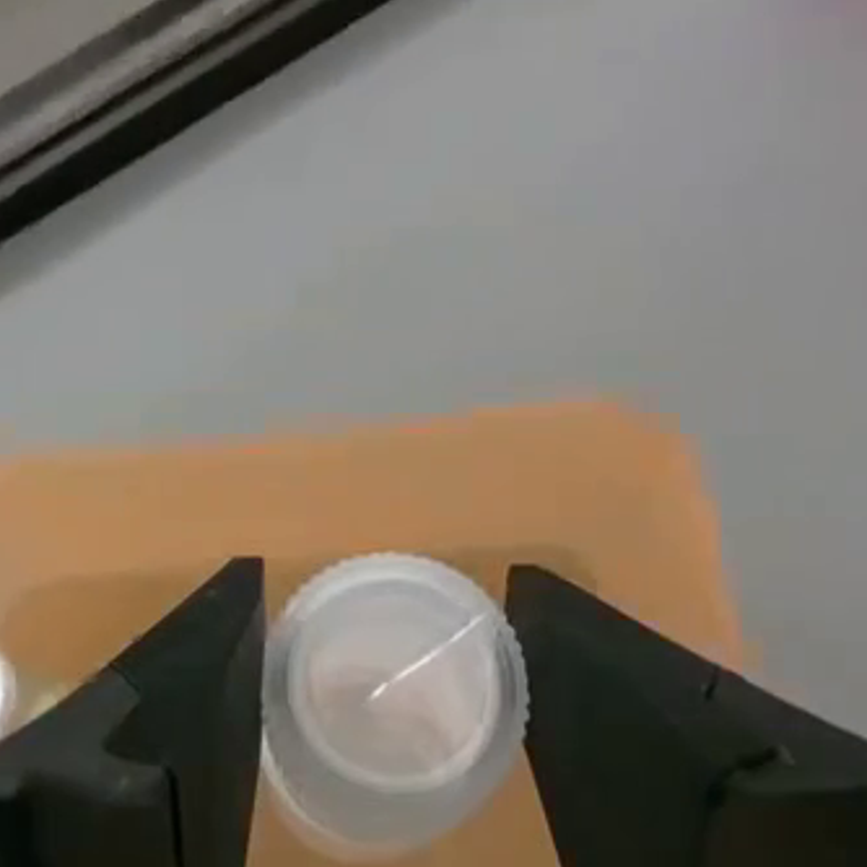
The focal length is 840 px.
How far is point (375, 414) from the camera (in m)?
0.254
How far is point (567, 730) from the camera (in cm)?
8.4
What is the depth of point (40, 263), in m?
0.293
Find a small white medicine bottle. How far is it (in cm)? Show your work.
Location: (385, 712)
Edges: (395, 554), (395, 852)
Size in pixels = 852 - 554 = 298 px
Actual size ≈ 3.5 cm
Depth = focal length · actual size / size in pixels = 840 · 3.5 / 298 = 9.9 cm
